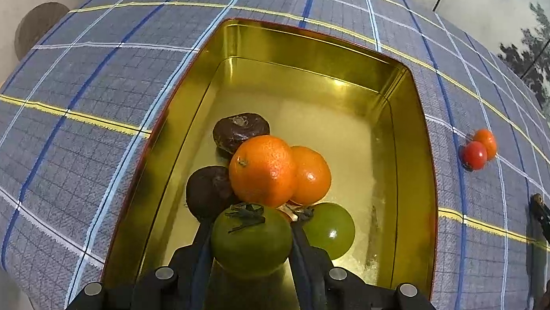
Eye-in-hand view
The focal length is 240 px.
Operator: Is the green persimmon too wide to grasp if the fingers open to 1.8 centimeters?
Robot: yes
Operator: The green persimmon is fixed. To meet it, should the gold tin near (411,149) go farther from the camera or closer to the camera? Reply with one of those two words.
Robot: closer
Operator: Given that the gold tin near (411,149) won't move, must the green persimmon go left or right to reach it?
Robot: right
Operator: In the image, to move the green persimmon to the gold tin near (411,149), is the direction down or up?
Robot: up
